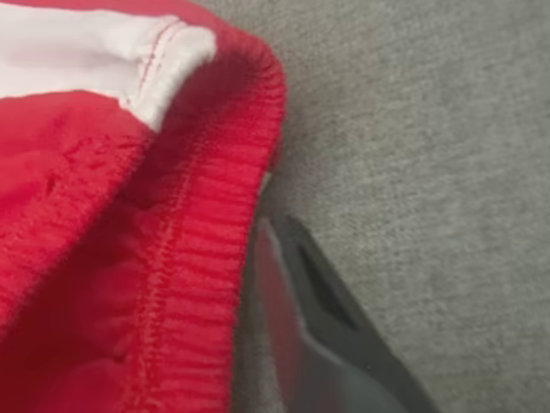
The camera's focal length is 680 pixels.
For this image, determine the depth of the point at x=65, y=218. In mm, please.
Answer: 120 mm
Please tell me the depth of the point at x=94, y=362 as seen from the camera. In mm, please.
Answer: 124 mm
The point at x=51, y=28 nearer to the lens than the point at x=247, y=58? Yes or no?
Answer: no
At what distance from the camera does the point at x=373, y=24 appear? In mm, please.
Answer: 146 mm
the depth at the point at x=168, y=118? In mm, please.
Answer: 133 mm
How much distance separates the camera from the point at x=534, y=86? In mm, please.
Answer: 127 mm
